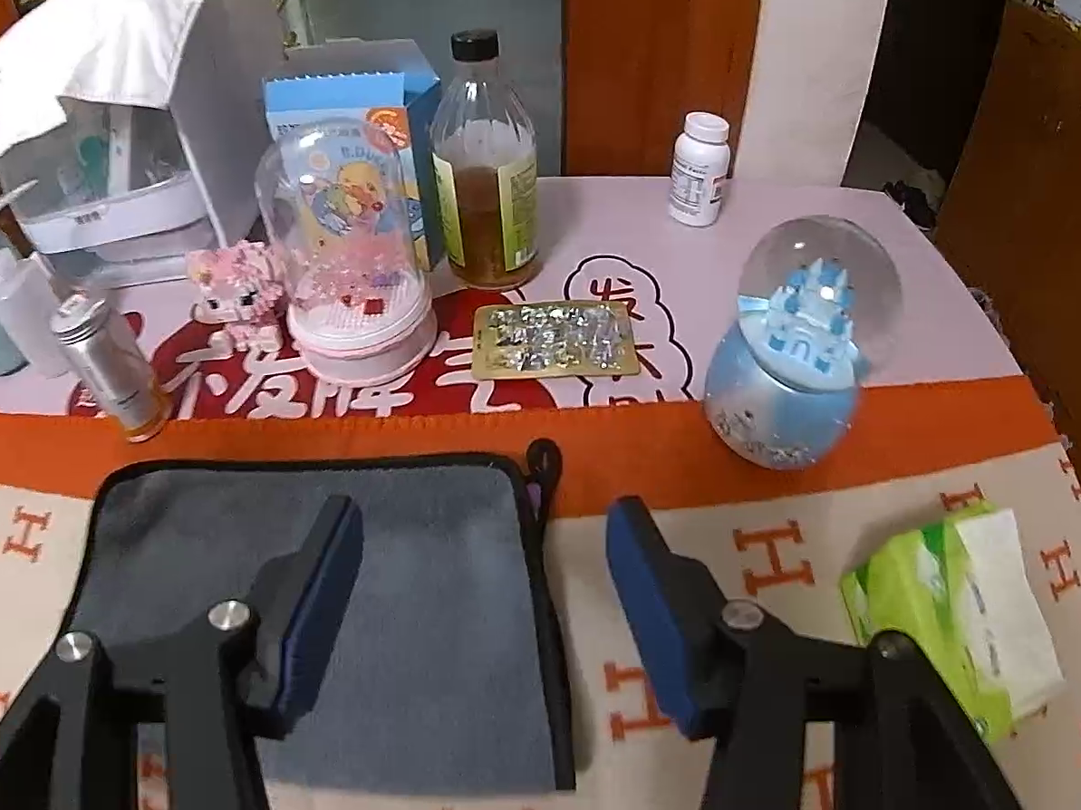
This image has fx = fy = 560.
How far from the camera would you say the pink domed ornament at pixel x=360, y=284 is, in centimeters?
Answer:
36.4 cm
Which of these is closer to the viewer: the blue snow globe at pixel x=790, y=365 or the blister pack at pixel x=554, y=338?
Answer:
the blue snow globe
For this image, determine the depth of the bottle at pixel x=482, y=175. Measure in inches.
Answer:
14.2 in
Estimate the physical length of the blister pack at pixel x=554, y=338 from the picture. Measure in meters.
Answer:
0.117 m
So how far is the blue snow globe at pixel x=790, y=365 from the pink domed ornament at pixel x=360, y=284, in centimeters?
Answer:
27.4 cm
